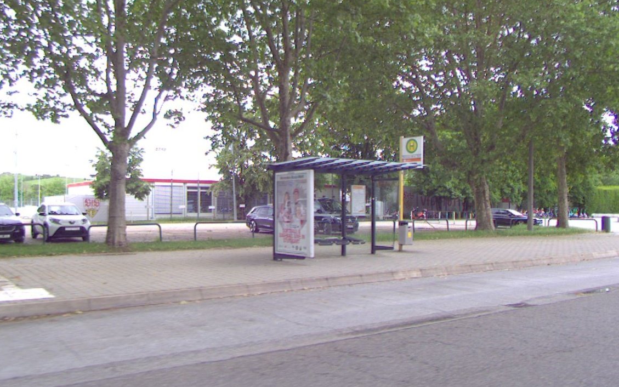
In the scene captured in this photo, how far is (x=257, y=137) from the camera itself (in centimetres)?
4504

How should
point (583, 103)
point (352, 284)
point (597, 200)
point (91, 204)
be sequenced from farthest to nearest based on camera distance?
point (597, 200) > point (91, 204) > point (583, 103) > point (352, 284)

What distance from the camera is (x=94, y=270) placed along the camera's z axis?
33.8 feet

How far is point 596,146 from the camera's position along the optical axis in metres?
36.6

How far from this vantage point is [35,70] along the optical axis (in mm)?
16252

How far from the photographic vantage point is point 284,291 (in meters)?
9.81

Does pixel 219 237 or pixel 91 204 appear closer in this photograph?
pixel 219 237

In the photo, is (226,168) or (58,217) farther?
(226,168)

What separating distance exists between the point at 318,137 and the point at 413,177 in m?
15.7

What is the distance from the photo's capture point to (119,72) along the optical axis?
1789 centimetres

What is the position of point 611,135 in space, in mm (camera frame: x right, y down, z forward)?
(17867, -3392, 35762)

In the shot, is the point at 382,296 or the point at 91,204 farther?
the point at 91,204

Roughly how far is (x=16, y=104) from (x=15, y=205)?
49.0m

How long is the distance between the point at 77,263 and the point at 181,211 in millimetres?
35232

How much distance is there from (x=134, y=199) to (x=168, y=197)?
3.12m

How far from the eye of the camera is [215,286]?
372 inches

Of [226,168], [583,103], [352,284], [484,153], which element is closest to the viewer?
[352,284]

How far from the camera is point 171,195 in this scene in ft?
148

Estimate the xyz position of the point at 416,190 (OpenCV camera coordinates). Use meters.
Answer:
(11.83, -0.30, 63.95)

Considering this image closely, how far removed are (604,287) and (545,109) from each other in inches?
879

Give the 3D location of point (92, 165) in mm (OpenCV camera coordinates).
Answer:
(-15674, -1940, 37225)

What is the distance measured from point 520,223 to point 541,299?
2793 cm

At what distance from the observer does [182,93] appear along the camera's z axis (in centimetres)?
2130
